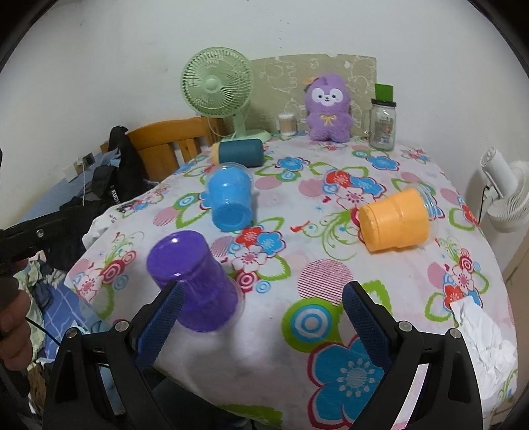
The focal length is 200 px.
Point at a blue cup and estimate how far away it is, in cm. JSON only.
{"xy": [230, 200], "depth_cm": 24.7}
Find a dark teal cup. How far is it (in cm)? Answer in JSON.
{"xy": [240, 152], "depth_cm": 42.2}
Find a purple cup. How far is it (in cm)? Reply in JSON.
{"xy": [193, 281], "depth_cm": 13.3}
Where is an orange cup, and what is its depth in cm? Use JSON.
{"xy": [395, 220], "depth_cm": 17.9}
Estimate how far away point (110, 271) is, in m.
0.245
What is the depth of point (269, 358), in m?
0.144
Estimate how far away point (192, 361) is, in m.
0.146
